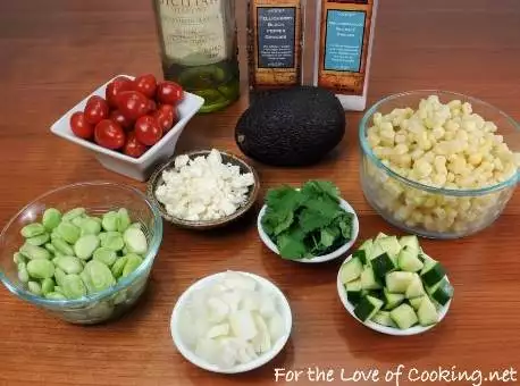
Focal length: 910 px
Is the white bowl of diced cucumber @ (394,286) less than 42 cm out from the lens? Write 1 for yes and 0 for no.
0

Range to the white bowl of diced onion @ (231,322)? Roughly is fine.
73 cm

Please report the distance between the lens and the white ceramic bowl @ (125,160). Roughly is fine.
87 cm

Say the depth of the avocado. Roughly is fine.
87 cm

